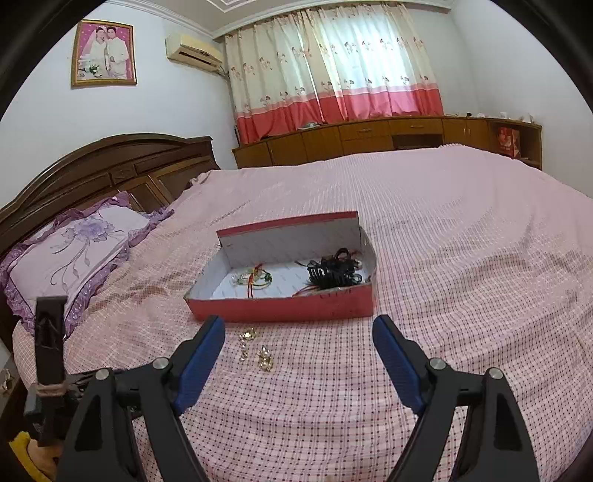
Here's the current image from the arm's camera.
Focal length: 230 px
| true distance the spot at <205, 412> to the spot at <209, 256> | 14.6 in |
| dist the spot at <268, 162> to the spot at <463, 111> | 94.9 in |
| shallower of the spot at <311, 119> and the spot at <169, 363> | the spot at <169, 363> |
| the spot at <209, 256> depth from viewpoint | 19.7 in |
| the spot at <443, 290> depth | 10.4 in |
